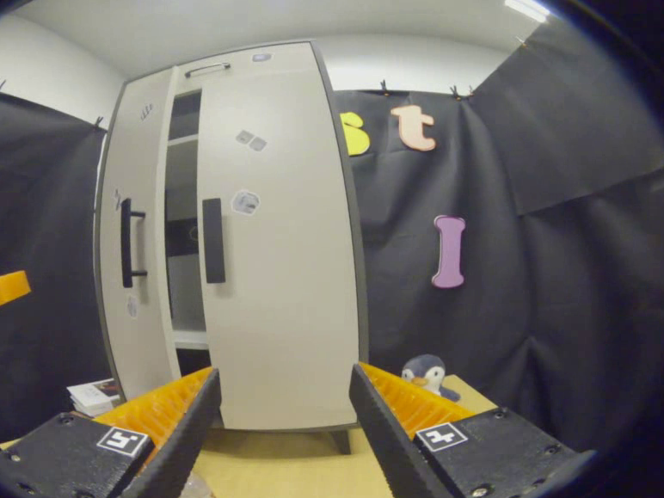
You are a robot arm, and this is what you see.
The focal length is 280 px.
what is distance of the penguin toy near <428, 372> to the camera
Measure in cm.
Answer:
approximately 59.7 cm
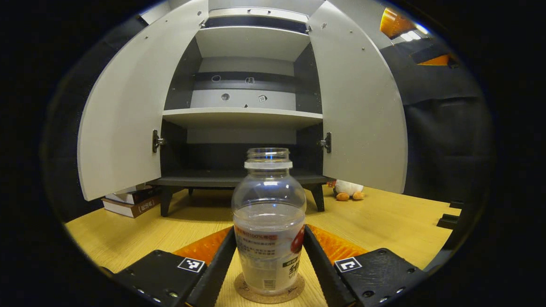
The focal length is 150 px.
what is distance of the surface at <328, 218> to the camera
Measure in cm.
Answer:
approximately 36.8 cm
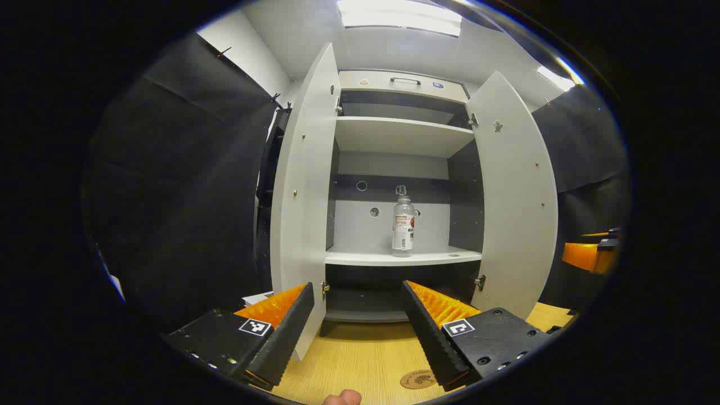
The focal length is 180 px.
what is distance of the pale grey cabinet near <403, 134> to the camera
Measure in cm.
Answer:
approximately 57.6 cm
